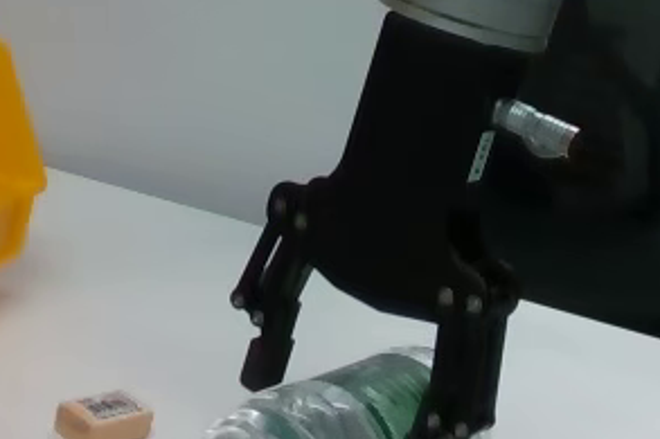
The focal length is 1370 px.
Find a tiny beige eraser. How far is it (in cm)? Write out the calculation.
Position in the image: (111, 419)
Endpoints: (58, 431), (153, 412)
Apparent size = √((153 - 58)² + (431 - 412)²) = 97 px
True size ≈ 3.7 cm
Depth = focal length × true size / apparent size = 1370 × 3.7 / 97 = 52.3 cm
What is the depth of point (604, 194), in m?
2.202
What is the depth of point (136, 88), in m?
0.898
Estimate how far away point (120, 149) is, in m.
0.906
